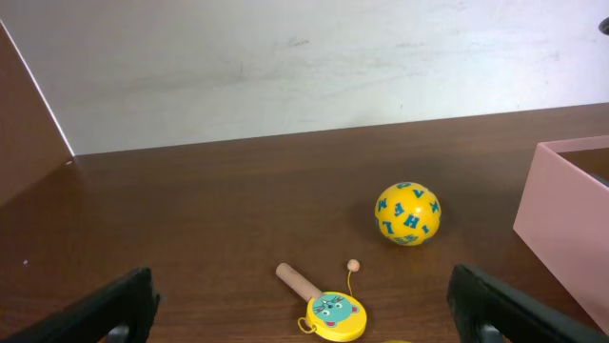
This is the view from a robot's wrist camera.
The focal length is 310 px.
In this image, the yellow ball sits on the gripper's right.
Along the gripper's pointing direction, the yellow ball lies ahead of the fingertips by 18.1 cm.
